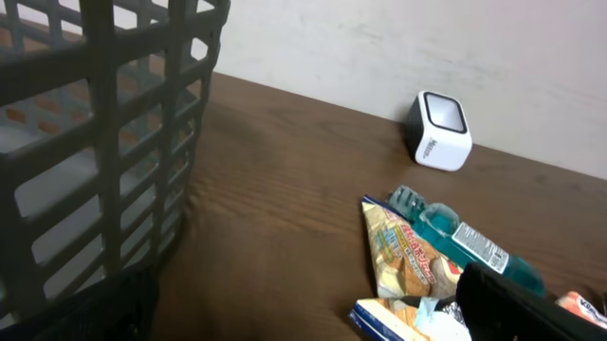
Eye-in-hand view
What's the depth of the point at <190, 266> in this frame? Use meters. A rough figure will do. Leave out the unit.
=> 0.26
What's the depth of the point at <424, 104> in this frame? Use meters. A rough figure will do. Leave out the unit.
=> 0.51
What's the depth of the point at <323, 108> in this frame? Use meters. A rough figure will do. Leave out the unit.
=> 0.57
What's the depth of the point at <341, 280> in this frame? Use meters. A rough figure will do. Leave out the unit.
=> 0.29
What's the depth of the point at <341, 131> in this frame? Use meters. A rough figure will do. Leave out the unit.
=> 0.52
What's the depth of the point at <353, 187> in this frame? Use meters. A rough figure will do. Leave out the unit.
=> 0.41
